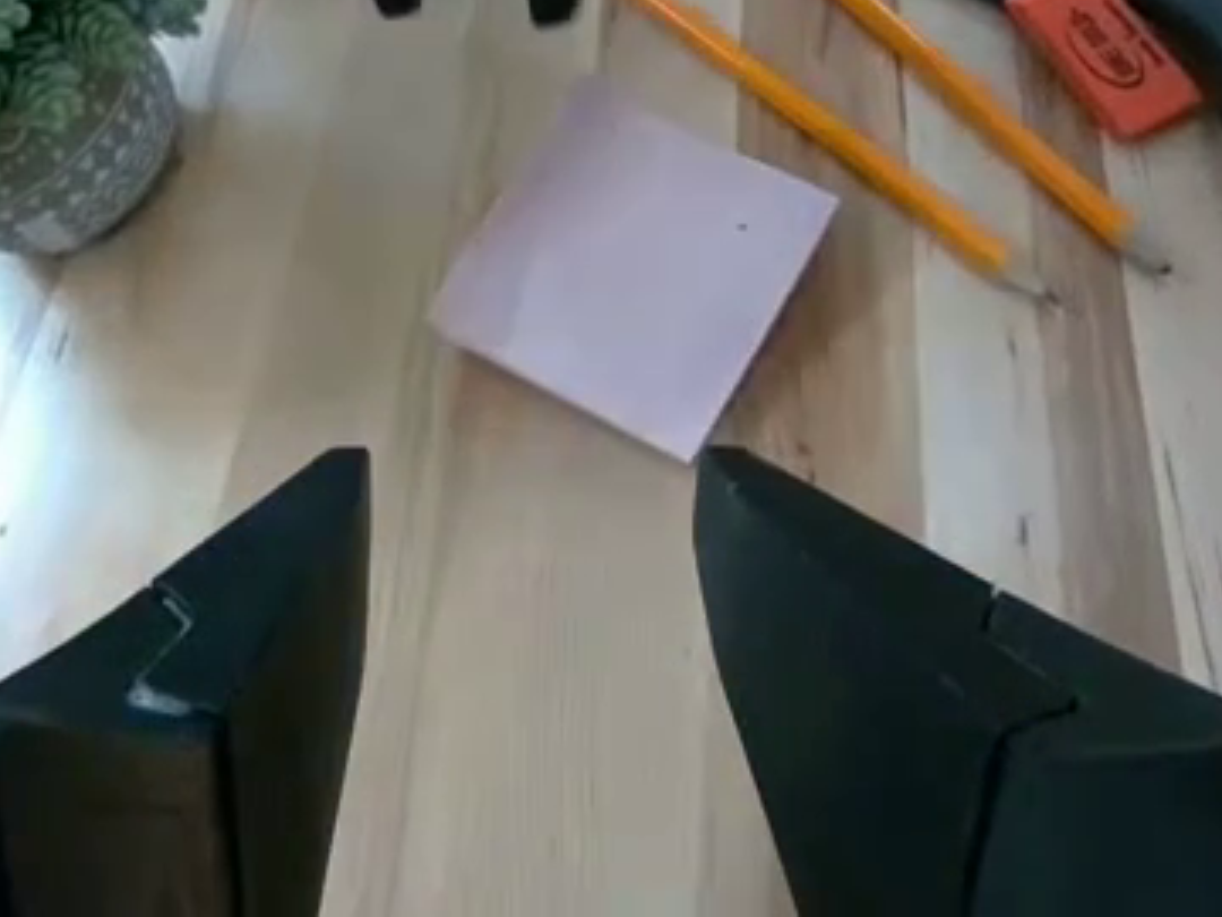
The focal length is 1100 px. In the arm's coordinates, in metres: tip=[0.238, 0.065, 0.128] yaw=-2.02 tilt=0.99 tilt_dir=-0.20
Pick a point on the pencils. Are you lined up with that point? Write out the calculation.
Pencils: at (816, 123)
Going straight down, the gripper lands at: (762, 787)
Error right in the picture ≈ 0.040 m
Error up in the picture ≈ 0.163 m
Picture right, in the arm's axes = (cos(yaw), sin(yaw)) = (cos(-2.02), sin(-2.02)) = (-0.434, -0.901)
Picture up, in the arm's axes = (-sin(yaw), cos(yaw)) = (0.901, -0.434)
Move = error right · picture right + error up · picture up = 0.040 · (-0.434, -0.901) + 0.163 · (0.901, -0.434) = (0.130, -0.107) m
New position = tip + move = (0.238, 0.065) + (0.130, -0.107) = (0.368, -0.042) m
Distance to move = √(0.130² + (-0.107)²) = 0.168 m
Lined up (within 0.02 m)? 0.168 ≥ 0.02, so no
